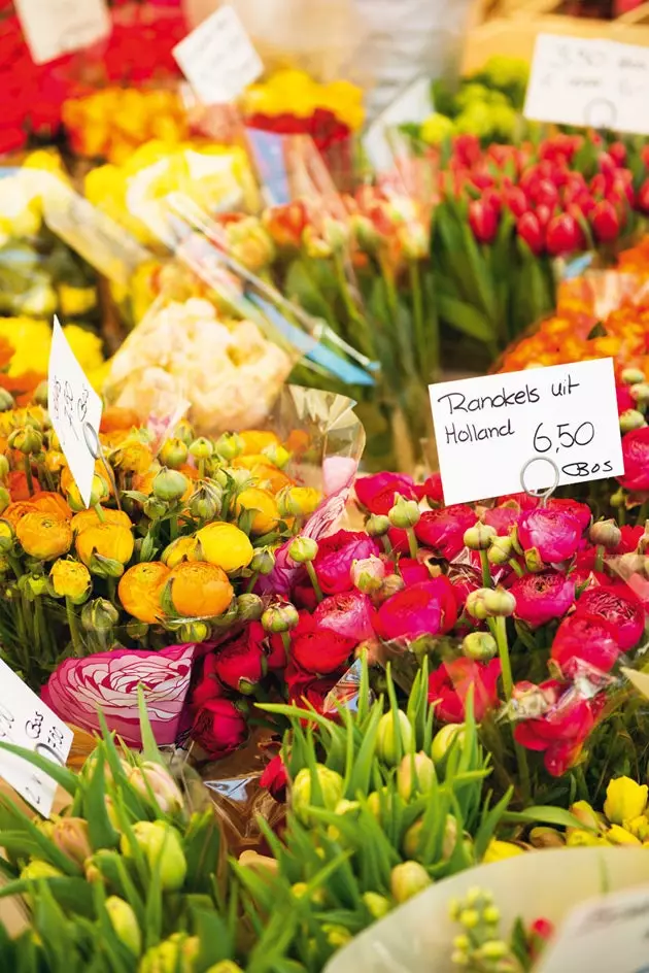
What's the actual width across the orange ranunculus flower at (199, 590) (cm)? approx. 4.2 centimeters
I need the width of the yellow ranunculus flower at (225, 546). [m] approx. 0.037 meters
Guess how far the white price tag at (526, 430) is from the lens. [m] approx. 1.016 meters
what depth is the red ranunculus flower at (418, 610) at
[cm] approx. 93.4 centimeters
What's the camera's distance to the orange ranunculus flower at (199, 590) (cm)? approx. 95.3 centimeters
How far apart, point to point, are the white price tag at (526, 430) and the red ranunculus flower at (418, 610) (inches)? approx. 6.2 inches
